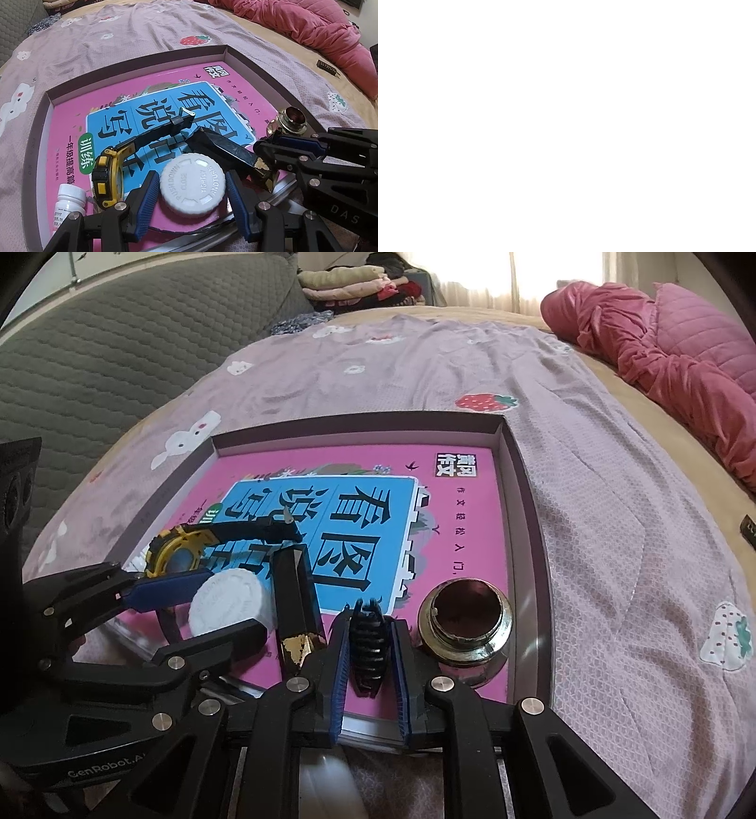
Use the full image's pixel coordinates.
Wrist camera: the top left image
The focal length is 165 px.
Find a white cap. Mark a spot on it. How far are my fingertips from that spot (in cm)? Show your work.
Where the fingertips would meet: at (193, 174), depth ~ 13.1 cm
White cap: at (192, 185), depth ~ 10.3 cm
Forward = object depth - fingertip depth = 10.3 - 13.1 = -2.8 cm
Right of the fingertips ~ 0.0 cm
Down from the fingertips ~ 0.0 cm
Straight-line distance = sqrt(forward**2 + right**2 + down**2) = sqrt((-2.8)**2 + 0.0**2 + 0.0**2) = 2.8 cm
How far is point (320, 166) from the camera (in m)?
0.08
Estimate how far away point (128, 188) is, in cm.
12.4
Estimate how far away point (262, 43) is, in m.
0.35
